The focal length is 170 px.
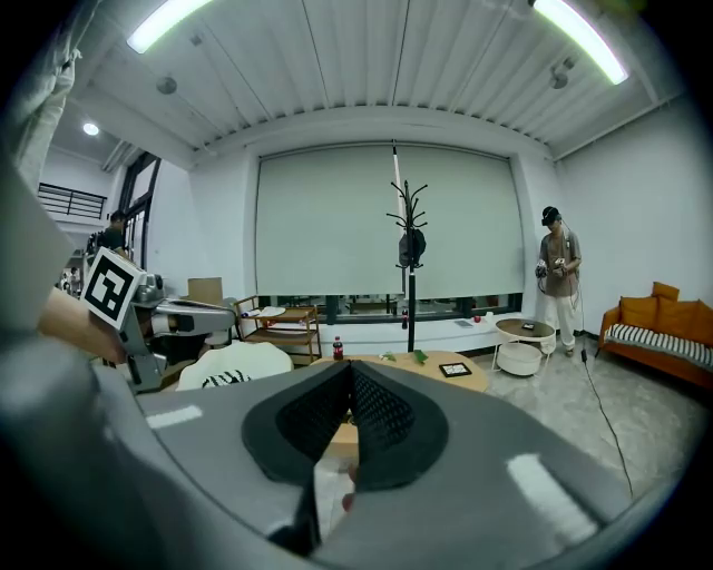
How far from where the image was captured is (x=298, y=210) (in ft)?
5.72

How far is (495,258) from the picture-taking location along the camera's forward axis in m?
1.61

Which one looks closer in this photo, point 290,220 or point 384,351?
point 384,351

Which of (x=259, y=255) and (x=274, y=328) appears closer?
(x=274, y=328)

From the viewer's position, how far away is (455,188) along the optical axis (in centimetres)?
160.1

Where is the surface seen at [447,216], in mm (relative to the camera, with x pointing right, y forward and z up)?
(1030, 1629, 642)

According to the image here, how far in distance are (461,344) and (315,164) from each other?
2.55 meters

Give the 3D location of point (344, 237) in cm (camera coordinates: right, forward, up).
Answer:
(-7.8, 172.5, 39.7)

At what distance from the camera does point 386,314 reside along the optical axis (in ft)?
6.19

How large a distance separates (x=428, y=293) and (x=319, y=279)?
1.17 metres

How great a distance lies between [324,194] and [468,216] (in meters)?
1.62

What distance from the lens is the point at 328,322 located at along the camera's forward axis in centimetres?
184.0

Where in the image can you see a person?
[557,277]

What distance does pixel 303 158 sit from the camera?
1.71m

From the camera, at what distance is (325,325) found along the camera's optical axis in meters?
1.84

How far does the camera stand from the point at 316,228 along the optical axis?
1.74 meters

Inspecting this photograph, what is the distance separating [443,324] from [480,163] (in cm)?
202.2
